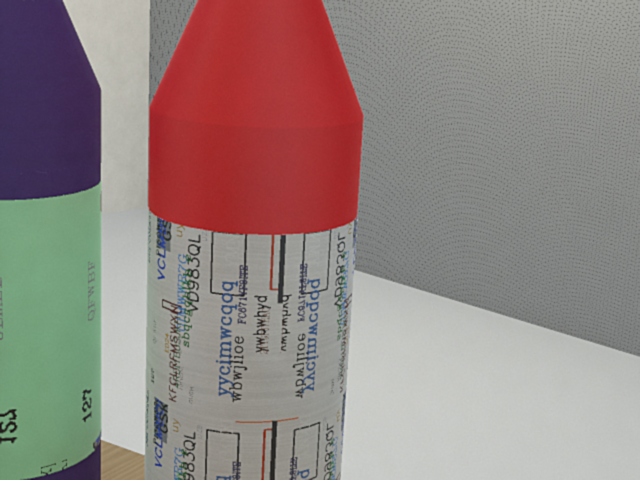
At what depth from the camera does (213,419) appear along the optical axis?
368 millimetres

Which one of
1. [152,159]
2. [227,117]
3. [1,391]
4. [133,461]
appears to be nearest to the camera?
[227,117]

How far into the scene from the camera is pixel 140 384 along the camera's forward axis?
2.445m

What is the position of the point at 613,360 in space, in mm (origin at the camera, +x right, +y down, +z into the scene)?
(766, 314, 2763)

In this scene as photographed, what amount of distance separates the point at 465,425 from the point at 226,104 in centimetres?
206.0

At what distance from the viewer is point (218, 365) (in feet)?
1.188

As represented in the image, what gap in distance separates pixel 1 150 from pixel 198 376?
10.5 cm

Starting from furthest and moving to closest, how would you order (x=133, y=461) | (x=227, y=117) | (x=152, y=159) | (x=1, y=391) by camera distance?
(x=133, y=461) → (x=1, y=391) → (x=152, y=159) → (x=227, y=117)

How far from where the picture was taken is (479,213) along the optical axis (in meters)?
3.077

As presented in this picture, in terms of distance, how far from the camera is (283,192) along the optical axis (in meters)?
0.348

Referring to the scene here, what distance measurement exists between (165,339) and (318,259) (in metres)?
0.062

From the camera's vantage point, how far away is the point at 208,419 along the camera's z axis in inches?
14.50

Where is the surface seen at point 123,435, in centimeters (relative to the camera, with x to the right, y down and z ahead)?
(-40.5, 40.3, 218.4)

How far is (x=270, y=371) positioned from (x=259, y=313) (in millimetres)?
22

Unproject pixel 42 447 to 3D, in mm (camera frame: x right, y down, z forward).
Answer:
(-107, 80, 408)

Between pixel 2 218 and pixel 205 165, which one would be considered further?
pixel 2 218

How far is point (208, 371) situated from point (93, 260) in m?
0.079

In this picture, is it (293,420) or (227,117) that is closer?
(227,117)

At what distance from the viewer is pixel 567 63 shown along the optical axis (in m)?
2.811

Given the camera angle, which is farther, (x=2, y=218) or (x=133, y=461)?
(x=133, y=461)

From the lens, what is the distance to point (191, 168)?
34.9 centimetres

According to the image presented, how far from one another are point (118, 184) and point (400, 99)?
1.304m

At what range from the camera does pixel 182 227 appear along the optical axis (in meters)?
0.356
